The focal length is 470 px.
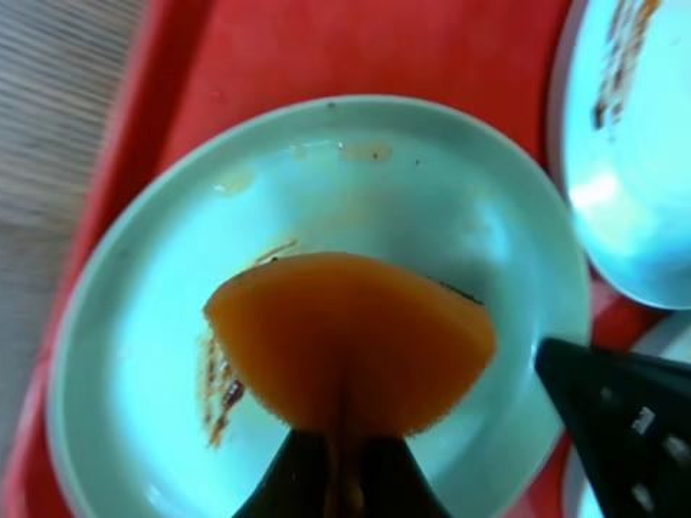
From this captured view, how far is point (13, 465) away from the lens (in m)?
0.147

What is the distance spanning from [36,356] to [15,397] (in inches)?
0.61

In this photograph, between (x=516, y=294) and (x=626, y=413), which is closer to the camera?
(x=626, y=413)

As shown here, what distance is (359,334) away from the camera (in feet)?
0.275

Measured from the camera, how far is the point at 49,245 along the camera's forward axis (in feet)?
0.444

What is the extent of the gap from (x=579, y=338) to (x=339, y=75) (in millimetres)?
134

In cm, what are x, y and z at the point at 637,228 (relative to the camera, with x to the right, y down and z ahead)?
(12.7, -1.3, 20.2)

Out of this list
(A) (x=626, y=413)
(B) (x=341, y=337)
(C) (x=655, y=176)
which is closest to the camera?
(B) (x=341, y=337)

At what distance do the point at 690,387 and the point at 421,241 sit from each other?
0.094 metres

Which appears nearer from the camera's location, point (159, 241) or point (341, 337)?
point (341, 337)

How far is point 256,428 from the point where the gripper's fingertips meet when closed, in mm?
83

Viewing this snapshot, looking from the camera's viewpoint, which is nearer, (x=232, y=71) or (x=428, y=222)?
(x=232, y=71)

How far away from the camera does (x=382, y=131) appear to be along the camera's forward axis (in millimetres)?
152

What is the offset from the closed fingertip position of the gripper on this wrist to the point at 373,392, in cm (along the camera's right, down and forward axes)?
(0.5, -1.1, -1.4)

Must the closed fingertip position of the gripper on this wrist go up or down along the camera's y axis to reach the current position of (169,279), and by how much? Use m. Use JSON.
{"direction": "up", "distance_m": 0.028}

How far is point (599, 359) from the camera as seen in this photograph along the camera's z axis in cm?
16.4

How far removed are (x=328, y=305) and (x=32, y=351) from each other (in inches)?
4.27

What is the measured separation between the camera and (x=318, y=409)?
8.1cm

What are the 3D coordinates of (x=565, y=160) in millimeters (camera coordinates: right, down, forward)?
(82, -37, 174)

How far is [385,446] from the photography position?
0.072m

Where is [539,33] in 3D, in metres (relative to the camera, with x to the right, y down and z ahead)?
(0.070, -0.082, 0.168)

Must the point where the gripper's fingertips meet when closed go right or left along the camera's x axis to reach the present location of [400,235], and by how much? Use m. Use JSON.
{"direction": "right", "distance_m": 0.020}

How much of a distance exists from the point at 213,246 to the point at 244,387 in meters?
0.051

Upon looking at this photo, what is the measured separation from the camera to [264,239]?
0.152 metres

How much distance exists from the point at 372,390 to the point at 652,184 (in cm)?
18.2

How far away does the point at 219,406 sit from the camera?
16.1cm

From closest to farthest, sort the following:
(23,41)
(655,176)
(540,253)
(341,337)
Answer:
(341,337) → (23,41) → (540,253) → (655,176)
